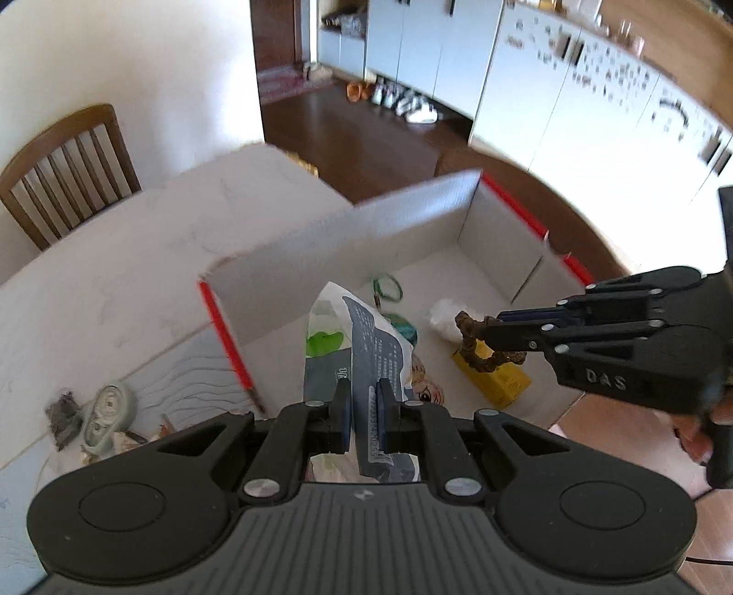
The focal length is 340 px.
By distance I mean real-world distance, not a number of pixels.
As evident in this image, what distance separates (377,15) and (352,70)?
561 millimetres

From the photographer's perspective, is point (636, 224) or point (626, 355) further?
point (636, 224)

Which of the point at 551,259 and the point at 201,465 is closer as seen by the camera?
the point at 201,465

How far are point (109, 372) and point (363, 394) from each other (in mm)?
309

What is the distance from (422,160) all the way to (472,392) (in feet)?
5.562

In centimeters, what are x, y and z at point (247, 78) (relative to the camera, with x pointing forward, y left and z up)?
(96.9, 40.8, 79.9)

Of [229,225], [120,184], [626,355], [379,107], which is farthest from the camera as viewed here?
[379,107]

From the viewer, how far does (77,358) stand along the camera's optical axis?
286mm

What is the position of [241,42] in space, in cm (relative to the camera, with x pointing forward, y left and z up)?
(84.0, 40.4, 87.1)

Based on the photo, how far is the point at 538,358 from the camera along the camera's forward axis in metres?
0.314

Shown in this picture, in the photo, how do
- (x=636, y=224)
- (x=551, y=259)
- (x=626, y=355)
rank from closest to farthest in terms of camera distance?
(x=626, y=355) < (x=551, y=259) < (x=636, y=224)

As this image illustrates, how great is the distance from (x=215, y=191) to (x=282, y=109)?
197.1 centimetres

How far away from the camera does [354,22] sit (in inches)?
72.41

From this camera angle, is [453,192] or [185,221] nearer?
[453,192]

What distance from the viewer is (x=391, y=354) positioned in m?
0.148

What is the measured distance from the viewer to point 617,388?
10.9 cm

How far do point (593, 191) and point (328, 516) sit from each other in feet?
6.010

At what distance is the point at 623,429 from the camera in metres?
0.970

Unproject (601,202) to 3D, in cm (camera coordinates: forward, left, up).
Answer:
(134.6, -117.8, 50.6)

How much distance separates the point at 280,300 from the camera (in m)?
0.295

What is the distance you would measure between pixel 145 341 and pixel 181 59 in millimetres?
980

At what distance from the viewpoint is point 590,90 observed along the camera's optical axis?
1049 mm

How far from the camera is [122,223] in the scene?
39.1 centimetres
